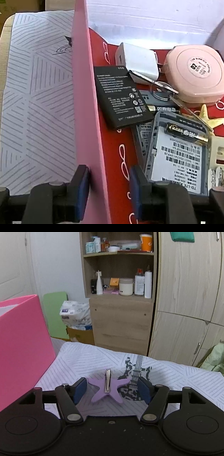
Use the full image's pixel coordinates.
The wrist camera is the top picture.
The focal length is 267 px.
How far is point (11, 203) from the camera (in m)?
0.09
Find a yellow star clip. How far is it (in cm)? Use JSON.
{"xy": [208, 119], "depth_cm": 27.7}
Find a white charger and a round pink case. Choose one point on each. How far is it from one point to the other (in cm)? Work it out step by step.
White charger: pixel (137, 63), depth: about 28.2 cm
Round pink case: pixel (198, 73), depth: about 28.6 cm
Offset across the image: about 7.0 cm
Depth offset = 28.6 - 28.2 = 0.4 cm
Straight-line distance = sqrt(offset across the image^2 + depth offset^2) = sqrt(7.0^2 + 0.4^2) = 7.0 cm
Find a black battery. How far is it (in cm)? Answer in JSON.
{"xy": [120, 100], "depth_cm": 24.4}
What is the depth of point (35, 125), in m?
0.26
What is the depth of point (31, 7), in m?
1.20
